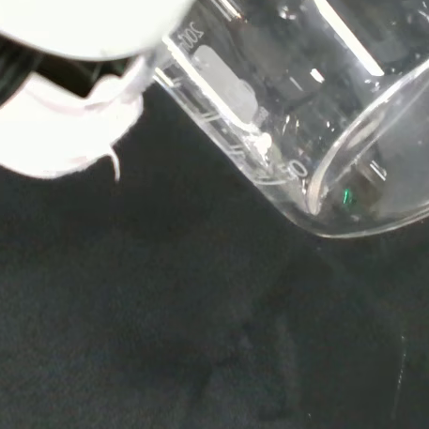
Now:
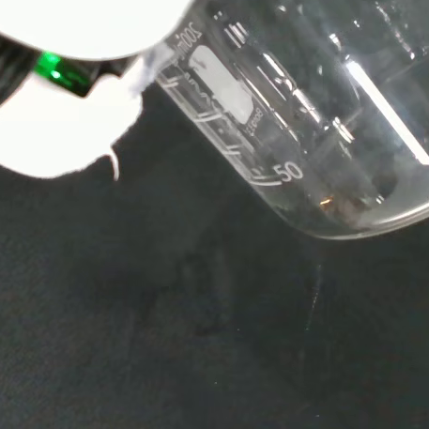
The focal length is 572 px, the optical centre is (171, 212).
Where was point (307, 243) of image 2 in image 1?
[383, 309]
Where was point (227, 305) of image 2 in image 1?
[294, 384]
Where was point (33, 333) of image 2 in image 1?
[71, 416]
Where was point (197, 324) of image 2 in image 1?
[260, 407]
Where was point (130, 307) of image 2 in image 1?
[181, 385]
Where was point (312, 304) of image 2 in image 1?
[396, 383]
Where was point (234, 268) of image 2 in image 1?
[299, 339]
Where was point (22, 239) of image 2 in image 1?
[60, 306]
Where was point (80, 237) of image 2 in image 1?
[122, 302]
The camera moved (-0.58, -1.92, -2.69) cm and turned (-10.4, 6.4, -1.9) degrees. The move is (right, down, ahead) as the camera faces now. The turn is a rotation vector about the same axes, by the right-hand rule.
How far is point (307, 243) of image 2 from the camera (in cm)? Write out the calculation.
Same point in image 1: (383, 309)
Lens distortion: small
Corrected for the turn = (383, 309) rotated by (10.4, -6.4, 1.9) degrees = (309, 208)
Disparity in y = 208 - 243 = -35 px
Pixels from centre = 208 - 212 = -4 px
Depth = (focal length * move down - pixels from centre * move ahead) / disparity = (572 * (-1.92) - (-4) * (-2.69)) / (-35) = (-1098.24 - 10.76) / (-35) = -1109 / (-35) = 31.7 cm
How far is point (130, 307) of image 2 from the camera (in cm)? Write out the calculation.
Same point in image 1: (181, 385)
Lens distortion: small
Corrected for the turn = (181, 385) rotated by (10.4, -6.4, 1.9) degrees = (114, 276)
Disparity in y = 276 - 307 = -31 px
Pixels from centre = 276 - 212 = 64 px
Depth = (focal length * move down - pixels from centre * move ahead) / disparity = (572 * (-1.92) - 64 * (-2.69)) / (-31) = (-1098.24 - (-172.16)) / (-31) = -926.08 / (-31) = 29.9 cm
